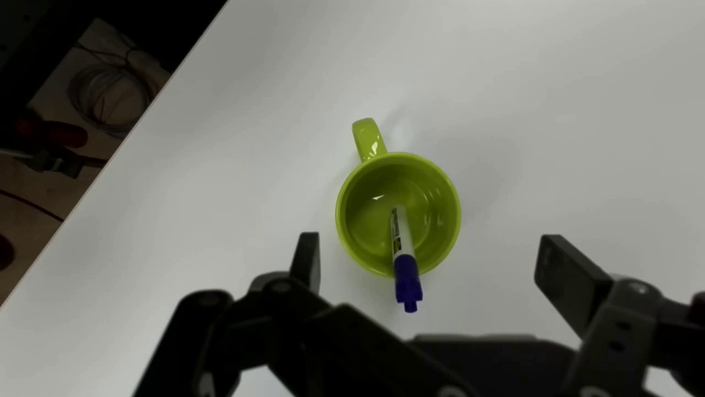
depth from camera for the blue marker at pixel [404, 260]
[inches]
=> I'd estimate 10.2 in.
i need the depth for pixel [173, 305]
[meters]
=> It's 0.370 m away.
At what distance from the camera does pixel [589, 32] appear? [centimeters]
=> Close to 37.4 cm.
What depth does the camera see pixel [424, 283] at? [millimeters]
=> Looks like 365 mm.
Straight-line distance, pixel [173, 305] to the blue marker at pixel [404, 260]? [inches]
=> Looks like 9.2 in.
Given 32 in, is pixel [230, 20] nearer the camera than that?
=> yes
